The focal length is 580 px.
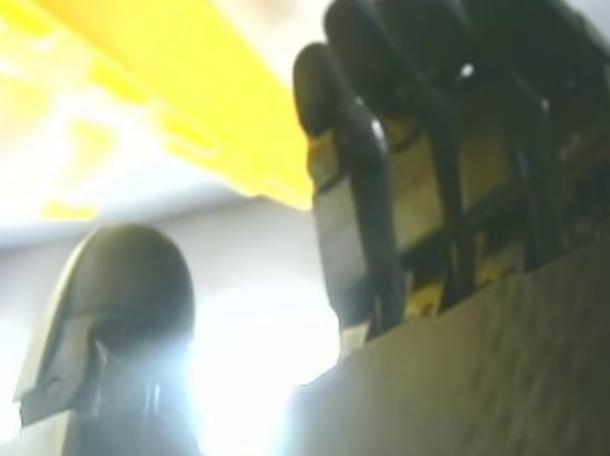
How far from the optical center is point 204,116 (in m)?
0.200

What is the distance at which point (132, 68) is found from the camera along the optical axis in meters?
0.170

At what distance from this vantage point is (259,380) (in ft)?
1.632

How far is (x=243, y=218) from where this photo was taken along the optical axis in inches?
20.13

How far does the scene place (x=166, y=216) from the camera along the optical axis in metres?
0.533

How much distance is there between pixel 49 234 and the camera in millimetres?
568

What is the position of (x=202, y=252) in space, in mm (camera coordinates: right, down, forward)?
(-86, 20, 523)

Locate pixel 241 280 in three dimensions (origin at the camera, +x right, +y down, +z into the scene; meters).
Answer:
(-0.052, 0.044, 0.508)

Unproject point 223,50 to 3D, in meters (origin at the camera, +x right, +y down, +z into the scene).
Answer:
(-0.027, -0.060, 0.203)

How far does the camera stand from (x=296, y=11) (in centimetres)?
26.3

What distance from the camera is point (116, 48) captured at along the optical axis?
0.163 metres

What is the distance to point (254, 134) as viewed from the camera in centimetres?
23.0
